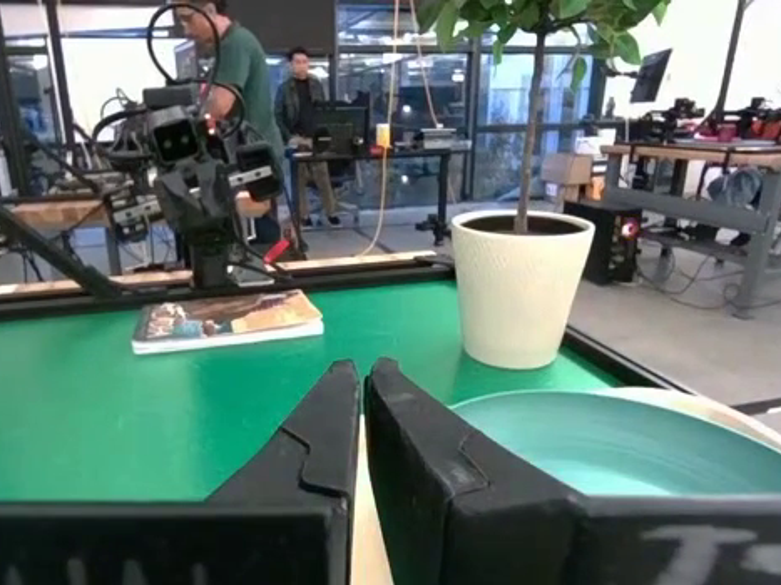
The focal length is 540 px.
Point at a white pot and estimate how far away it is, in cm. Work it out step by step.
Pixel: (517, 269)
Opposite edges: (459, 289), (576, 289)
Size in the image = 576 - 459 = 117 px
Physical size: about 11.5 cm
Depth = focal length * physical size / size in the image = 540 * 11.5 / 117 = 53.1 cm
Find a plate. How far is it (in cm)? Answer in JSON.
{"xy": [617, 445], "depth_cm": 41.6}
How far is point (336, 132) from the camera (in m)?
4.358
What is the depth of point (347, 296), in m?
0.836
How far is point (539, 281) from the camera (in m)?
0.526
